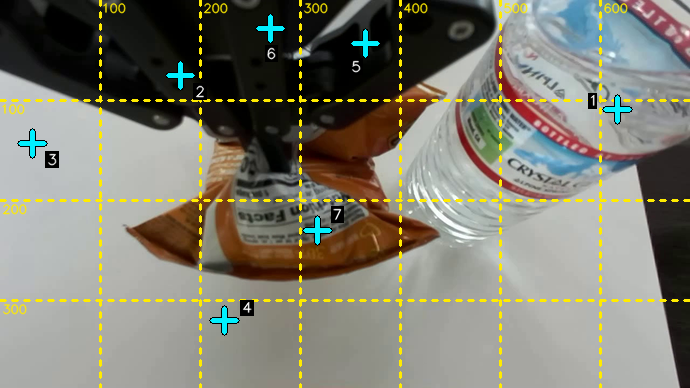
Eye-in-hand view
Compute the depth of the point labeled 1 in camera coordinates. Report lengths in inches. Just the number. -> 4.0
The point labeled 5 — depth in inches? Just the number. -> 4.1
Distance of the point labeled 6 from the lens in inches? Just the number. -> 3.0
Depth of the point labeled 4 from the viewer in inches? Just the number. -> 8.4
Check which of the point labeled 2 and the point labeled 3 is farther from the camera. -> point labeled 3
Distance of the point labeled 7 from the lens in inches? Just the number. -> 5.8
